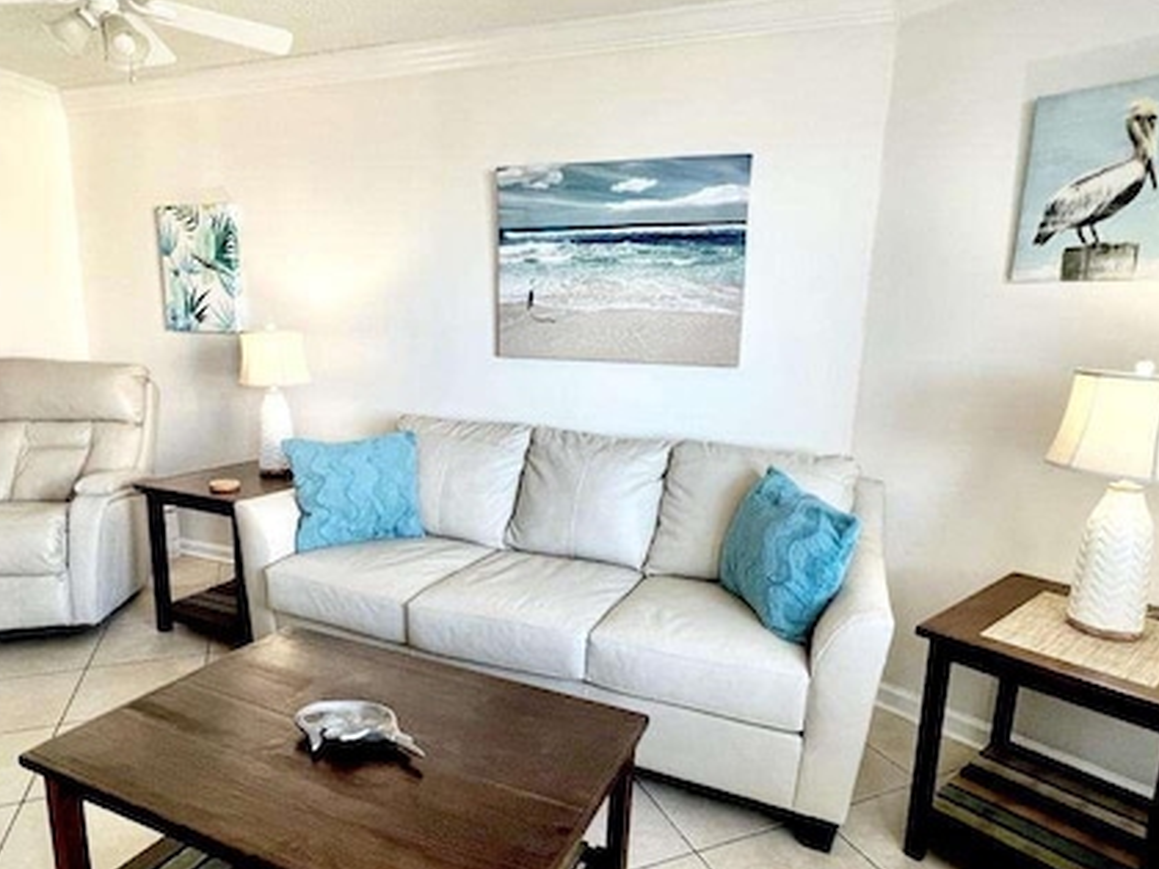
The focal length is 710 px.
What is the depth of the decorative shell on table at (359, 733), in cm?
136.8
